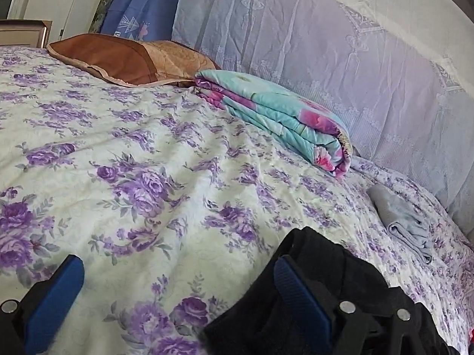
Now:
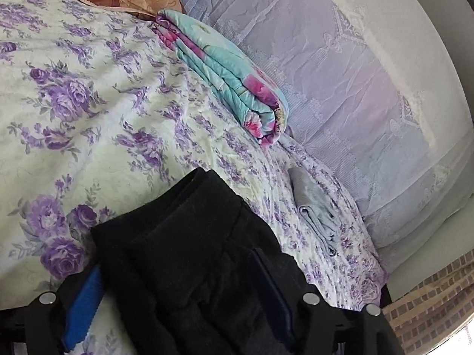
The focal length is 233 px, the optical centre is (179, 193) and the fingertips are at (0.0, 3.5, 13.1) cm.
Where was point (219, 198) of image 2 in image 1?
[323, 256]
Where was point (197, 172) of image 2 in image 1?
[294, 235]
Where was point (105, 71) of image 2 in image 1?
[171, 152]
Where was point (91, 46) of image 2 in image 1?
[148, 129]
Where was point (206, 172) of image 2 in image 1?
[301, 231]
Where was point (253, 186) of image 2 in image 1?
[344, 224]
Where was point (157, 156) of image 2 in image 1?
[250, 229]
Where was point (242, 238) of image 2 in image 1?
[353, 291]
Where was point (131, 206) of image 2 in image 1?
[238, 290]
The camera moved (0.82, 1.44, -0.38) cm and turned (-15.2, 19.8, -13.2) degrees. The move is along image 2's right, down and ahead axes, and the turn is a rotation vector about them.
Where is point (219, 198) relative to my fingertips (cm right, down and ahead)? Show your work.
Same point in image 1: (323, 256)
Lens distortion: too large to triangulate
Depth ~ 17.1 cm
Right of the camera = (x - centre x) * depth / focal length = (219 - 179) * 17.1 / 233 = 2.9 cm
Down from the camera = (y - centre y) * depth / focal length = (198 - 193) * 17.1 / 233 = 0.4 cm
From the fingertips = (right, down, depth) - fingertips = (2.9, 0.4, 17.1) - (0.0, 3.5, 13.1) = (2.9, -3.1, 4.0) cm
If I closed now, would that point be between the fingertips? no
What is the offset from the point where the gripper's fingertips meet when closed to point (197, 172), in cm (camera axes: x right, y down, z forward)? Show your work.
Same point in image 1: (294, 235)
Lens distortion: too large to triangulate
Depth ~ 18.2 cm
Right of the camera = (x - centre x) * depth / focal length = (197 - 179) * 18.2 / 233 = 1.4 cm
Down from the camera = (y - centre y) * depth / focal length = (172 - 193) * 18.2 / 233 = -1.6 cm
From the fingertips = (right, down, depth) - fingertips = (1.4, -1.6, 18.2) - (0.0, 3.5, 13.1) = (1.4, -5.1, 5.1) cm
If I closed now, would that point be between the fingertips? no
